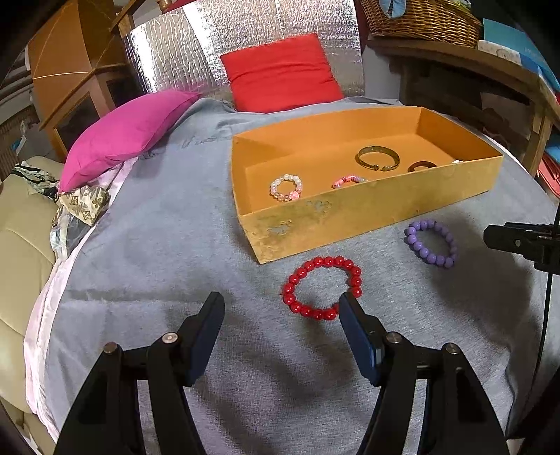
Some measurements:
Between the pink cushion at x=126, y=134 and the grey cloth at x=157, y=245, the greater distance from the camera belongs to the pink cushion.
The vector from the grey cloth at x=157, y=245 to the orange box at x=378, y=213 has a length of twenty-seven centimetres.
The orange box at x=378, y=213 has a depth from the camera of eighteen centimetres.
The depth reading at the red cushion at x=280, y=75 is sixty-two centimetres.
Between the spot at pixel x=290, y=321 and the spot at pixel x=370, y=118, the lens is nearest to the spot at pixel x=290, y=321.
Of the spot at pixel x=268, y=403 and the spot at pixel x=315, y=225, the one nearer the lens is the spot at pixel x=268, y=403.
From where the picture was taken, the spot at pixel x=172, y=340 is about seven centimetres away.
